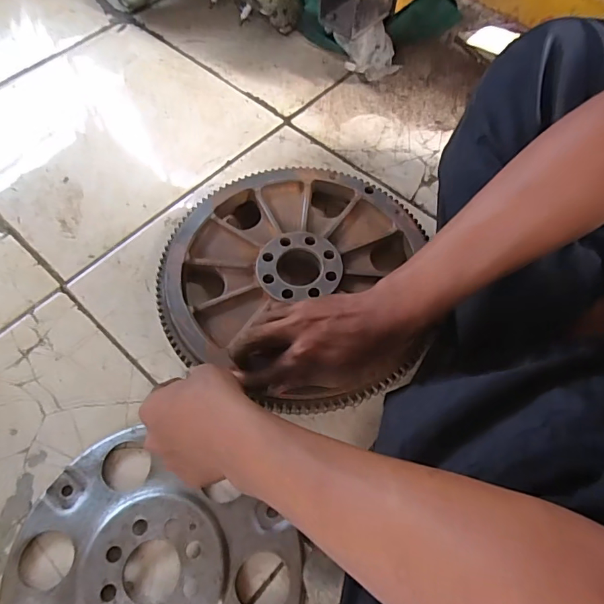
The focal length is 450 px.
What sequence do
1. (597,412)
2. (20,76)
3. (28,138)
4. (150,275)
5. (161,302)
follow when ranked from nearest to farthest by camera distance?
(597,412)
(161,302)
(150,275)
(28,138)
(20,76)

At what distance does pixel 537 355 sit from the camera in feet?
1.342

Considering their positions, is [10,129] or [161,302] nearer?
[161,302]

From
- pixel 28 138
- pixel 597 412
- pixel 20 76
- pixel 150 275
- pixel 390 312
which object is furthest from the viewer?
pixel 20 76

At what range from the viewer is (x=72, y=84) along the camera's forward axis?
28.47 inches

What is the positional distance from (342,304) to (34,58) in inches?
28.50

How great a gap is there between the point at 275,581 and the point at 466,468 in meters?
0.224

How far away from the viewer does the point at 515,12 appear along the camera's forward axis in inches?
25.61

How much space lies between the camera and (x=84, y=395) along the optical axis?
488 mm

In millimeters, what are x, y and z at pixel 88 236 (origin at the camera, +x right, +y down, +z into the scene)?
(-282, -87, 592)

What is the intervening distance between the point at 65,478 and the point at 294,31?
775mm

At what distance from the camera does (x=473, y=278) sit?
376 millimetres

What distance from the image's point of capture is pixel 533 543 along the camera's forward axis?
0.191 metres

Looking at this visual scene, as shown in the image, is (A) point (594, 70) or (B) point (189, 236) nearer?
(A) point (594, 70)

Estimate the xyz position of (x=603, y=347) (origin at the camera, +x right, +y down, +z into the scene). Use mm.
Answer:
(262, 39, 390)

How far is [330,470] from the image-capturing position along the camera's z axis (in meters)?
0.248

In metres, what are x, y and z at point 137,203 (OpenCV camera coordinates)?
(-0.227, -0.136, 0.619)

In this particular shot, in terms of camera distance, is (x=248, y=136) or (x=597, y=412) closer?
(x=597, y=412)

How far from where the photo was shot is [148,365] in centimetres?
50.9

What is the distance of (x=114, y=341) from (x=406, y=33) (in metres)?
0.655

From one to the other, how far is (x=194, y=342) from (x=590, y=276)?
0.386 meters

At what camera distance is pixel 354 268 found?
1.734ft

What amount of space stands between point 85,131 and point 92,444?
46.9cm
